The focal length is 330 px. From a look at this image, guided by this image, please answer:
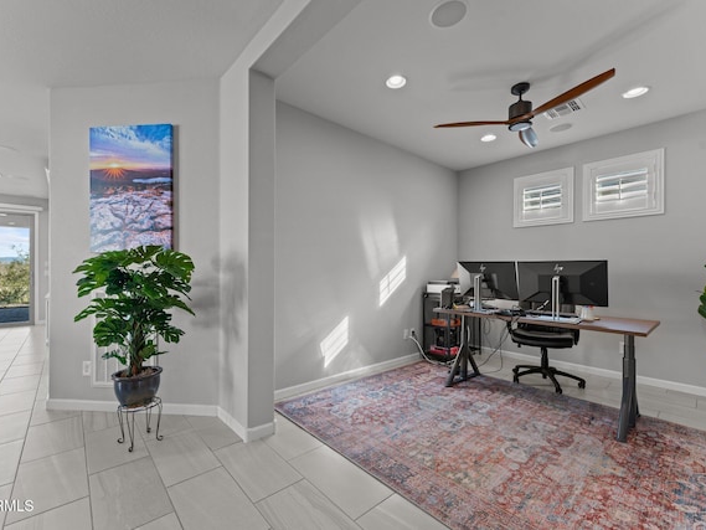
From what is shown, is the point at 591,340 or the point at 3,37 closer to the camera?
the point at 3,37

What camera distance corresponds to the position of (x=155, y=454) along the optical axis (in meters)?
2.06

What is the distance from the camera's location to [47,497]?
165 centimetres

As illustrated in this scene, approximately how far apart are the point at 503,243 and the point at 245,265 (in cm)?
382

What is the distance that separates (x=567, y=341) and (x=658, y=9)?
8.71ft

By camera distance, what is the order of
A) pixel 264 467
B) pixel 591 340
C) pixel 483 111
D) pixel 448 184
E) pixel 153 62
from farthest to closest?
pixel 448 184
pixel 591 340
pixel 483 111
pixel 153 62
pixel 264 467

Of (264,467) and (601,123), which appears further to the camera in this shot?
(601,123)

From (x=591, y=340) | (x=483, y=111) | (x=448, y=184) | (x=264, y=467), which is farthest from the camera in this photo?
(x=448, y=184)

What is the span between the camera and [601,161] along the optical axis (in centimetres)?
398

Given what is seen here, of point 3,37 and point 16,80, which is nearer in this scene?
point 3,37

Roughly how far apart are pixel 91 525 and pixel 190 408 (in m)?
1.18

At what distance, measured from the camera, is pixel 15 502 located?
5.28ft

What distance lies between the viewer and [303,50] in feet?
6.81

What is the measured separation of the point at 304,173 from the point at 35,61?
216 centimetres

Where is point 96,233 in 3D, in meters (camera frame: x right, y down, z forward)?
(-2.14, -0.26, 2.65)

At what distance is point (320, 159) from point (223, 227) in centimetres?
133

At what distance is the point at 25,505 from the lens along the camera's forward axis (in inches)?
62.4

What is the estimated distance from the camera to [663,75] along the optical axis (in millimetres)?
2742

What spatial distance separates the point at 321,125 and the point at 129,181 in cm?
187

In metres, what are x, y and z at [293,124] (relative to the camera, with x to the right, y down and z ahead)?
(-0.59, -1.37, 3.18)

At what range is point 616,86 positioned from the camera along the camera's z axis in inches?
114

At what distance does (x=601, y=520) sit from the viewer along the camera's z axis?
5.45ft

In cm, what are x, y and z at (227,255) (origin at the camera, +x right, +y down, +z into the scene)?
(-99, -8, 255)
